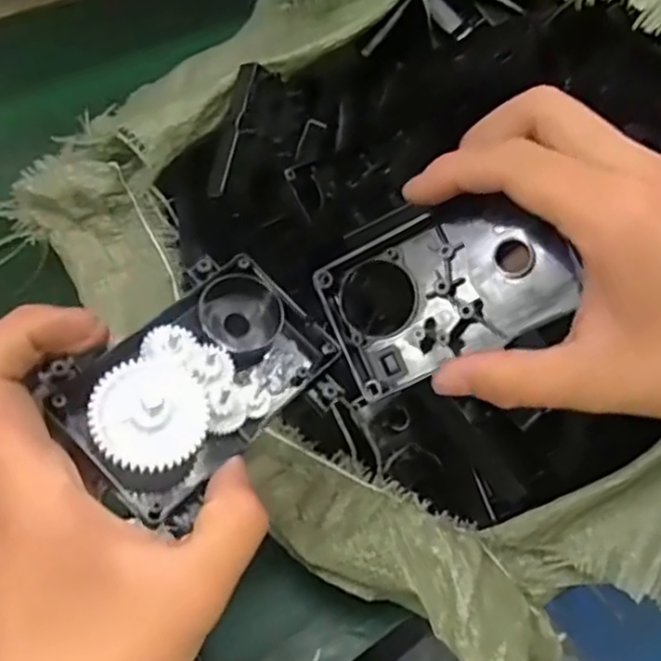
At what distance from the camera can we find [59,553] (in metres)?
0.20

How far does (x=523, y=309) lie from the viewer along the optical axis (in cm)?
28.0

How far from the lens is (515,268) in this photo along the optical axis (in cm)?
28.1

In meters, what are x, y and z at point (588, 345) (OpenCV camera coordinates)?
(0.091, 0.005, 0.246)

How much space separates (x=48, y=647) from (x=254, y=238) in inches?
14.07

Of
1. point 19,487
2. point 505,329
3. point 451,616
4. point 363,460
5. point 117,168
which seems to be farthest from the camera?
point 117,168

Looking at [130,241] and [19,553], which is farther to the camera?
[130,241]

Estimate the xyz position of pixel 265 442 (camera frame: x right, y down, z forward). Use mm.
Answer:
(-42, 72, 448)

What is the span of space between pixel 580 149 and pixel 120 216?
368 mm

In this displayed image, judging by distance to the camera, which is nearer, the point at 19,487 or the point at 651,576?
the point at 19,487

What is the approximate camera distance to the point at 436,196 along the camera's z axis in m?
0.26

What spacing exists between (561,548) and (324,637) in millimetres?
159

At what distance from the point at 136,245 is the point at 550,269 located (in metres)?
0.35

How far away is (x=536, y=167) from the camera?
0.23 meters

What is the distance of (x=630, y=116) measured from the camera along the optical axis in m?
0.42

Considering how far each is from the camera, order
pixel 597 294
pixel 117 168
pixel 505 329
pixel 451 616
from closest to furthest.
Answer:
pixel 597 294 < pixel 505 329 < pixel 451 616 < pixel 117 168

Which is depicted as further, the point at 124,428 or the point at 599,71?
the point at 599,71

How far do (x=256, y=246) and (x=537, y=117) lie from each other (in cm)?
29.2

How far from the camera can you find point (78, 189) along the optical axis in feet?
1.64

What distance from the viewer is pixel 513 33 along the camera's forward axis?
49.6 cm

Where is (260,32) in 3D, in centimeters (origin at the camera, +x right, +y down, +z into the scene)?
(-5.9, -25.0, 58.2)

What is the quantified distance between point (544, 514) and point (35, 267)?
444 millimetres

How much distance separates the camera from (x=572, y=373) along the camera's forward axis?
9.86 inches
